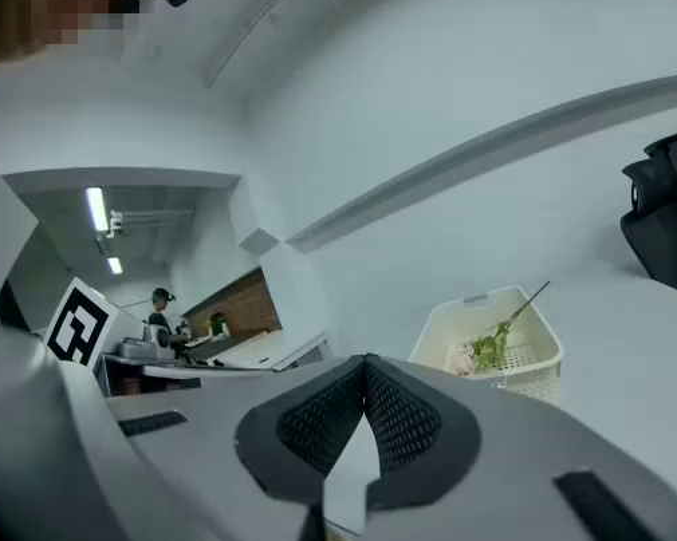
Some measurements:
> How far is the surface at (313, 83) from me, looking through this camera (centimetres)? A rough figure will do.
117 centimetres
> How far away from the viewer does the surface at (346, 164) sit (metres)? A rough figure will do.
1.15 metres
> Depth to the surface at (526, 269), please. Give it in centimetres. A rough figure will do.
79 centimetres
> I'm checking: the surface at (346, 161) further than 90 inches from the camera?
Nope
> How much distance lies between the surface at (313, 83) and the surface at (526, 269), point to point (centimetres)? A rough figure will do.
189 centimetres
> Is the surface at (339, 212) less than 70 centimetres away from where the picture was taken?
Nope
